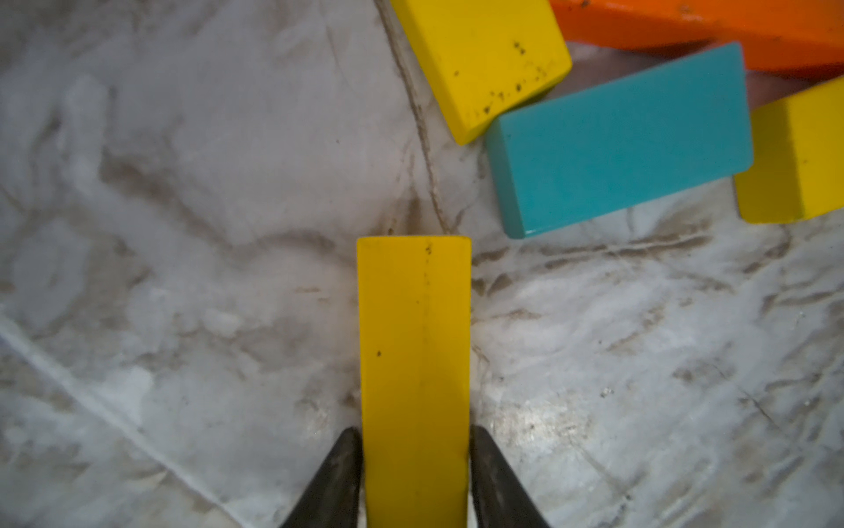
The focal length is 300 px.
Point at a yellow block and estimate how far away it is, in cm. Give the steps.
Location: (414, 272)
Opposite edges: (361, 382), (469, 382)
Size in pixels = 469 - 361 = 108 px
Real size: about 2.9 cm
Distance = focal length * real size / size in pixels = 300 * 2.9 / 108 = 8.1 cm
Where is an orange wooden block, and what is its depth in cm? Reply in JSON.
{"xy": [684, 30], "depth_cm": 7.7}
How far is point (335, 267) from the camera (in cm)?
9.2
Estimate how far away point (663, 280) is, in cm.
9.5
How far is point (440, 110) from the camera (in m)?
0.087
